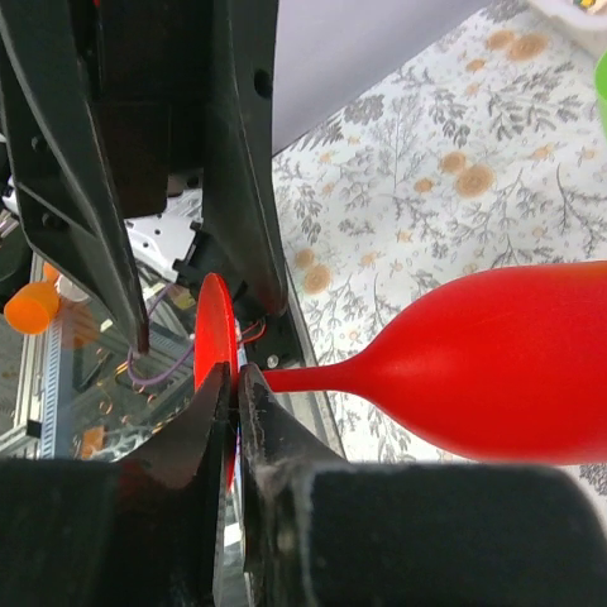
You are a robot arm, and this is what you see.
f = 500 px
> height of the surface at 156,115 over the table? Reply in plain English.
Relative to the table, the height of the surface at 156,115 is 378 mm.
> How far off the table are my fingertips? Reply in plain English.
The fingertips are 348 mm off the table.
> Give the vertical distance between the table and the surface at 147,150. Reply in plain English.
The surface at 147,150 is 371 mm above the table.
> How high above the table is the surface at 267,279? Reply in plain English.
The surface at 267,279 is 341 mm above the table.
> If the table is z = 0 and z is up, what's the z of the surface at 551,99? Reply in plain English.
Measured up from the table, the surface at 551,99 is at 0 mm.
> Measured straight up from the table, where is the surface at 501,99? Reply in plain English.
Relative to the table, the height of the surface at 501,99 is 0 mm.
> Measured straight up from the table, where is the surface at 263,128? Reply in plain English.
Relative to the table, the height of the surface at 263,128 is 361 mm.
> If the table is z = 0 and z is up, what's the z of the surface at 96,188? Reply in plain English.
The surface at 96,188 is 398 mm above the table.
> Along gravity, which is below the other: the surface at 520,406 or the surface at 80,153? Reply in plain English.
The one that's lower is the surface at 520,406.
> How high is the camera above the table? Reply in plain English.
The camera is 458 mm above the table.
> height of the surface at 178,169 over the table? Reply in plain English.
Relative to the table, the height of the surface at 178,169 is 354 mm.
